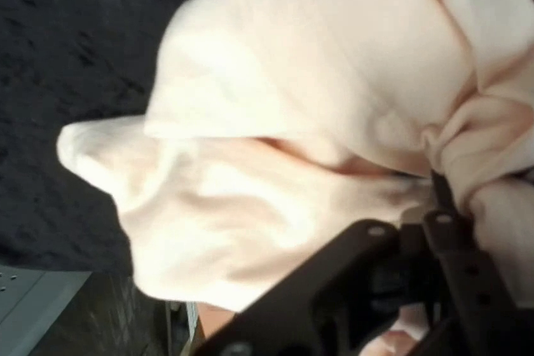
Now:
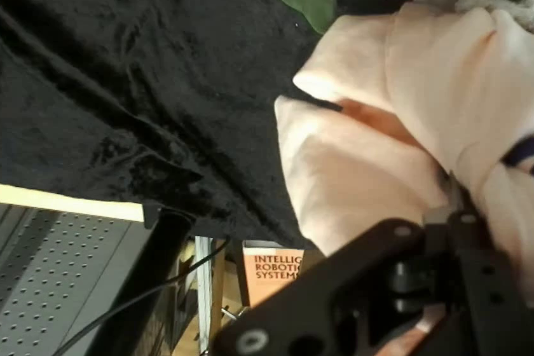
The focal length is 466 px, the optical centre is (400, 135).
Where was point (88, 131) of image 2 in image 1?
out of view
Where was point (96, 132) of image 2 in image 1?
out of view
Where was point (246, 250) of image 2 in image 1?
hidden
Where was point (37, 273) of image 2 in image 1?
out of view
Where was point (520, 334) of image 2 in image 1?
on the gripper
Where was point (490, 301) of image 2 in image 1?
on the gripper
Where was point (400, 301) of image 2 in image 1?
on the gripper
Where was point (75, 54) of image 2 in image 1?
out of view
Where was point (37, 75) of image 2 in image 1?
out of view
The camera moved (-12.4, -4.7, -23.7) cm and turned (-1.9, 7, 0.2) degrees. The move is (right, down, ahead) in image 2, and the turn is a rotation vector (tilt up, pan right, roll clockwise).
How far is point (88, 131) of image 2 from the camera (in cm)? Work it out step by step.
In image 1: out of view, so can't triangulate
Estimated depth ~ 38.2 cm
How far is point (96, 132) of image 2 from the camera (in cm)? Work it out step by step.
In image 1: out of view, so can't triangulate
Estimated depth ~ 38.2 cm
